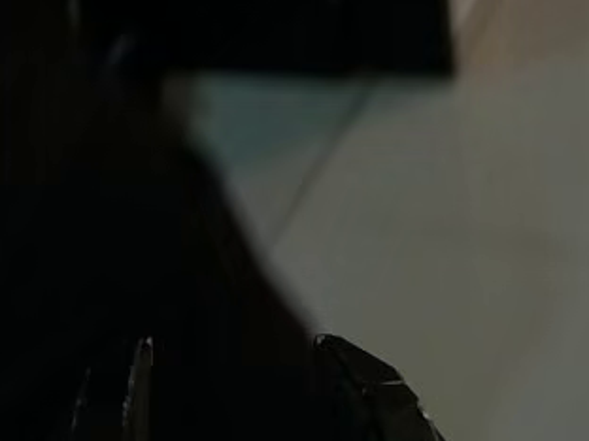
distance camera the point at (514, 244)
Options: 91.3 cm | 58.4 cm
91.3 cm
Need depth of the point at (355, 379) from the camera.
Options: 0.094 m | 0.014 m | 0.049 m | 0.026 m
0.094 m
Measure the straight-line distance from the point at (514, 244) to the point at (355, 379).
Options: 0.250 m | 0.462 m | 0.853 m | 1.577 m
0.853 m
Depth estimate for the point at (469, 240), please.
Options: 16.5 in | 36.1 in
36.1 in
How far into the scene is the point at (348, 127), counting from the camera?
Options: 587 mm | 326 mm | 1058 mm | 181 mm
1058 mm
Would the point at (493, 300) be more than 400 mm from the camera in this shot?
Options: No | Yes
Yes
